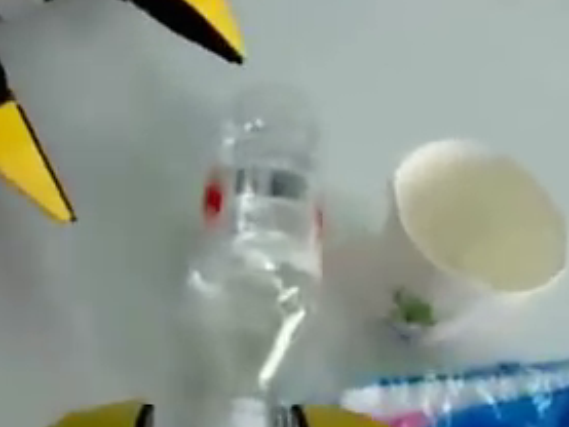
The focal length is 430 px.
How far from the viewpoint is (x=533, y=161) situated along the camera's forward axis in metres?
0.282

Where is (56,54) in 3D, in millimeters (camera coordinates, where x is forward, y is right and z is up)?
(326, -196, 143)

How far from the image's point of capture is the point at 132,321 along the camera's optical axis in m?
0.195

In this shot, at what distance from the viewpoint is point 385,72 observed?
325mm

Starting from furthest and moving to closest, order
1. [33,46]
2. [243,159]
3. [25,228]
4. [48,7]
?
[48,7] > [33,46] > [25,228] > [243,159]

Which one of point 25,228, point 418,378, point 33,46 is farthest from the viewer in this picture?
point 33,46

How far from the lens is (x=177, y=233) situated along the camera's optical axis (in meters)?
0.227

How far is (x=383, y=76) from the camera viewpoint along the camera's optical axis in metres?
0.322

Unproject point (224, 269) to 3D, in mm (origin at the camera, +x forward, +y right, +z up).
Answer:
(163, -22, -21)

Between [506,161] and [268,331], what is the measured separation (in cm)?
11.8

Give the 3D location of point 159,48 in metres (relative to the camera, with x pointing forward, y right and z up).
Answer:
(0.330, -0.100, 0.138)

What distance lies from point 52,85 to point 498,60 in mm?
394

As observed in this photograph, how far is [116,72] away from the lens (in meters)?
0.309

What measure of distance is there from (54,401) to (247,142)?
0.153 m

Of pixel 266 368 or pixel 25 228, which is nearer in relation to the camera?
pixel 266 368

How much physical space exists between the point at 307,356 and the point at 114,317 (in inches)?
3.70

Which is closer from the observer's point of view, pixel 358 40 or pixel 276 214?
pixel 276 214

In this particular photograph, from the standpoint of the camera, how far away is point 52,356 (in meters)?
0.179

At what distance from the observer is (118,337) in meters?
0.189

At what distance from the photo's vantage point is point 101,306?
0.197m

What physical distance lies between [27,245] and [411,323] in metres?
0.203

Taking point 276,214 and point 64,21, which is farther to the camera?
point 64,21

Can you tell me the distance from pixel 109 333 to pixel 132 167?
107mm
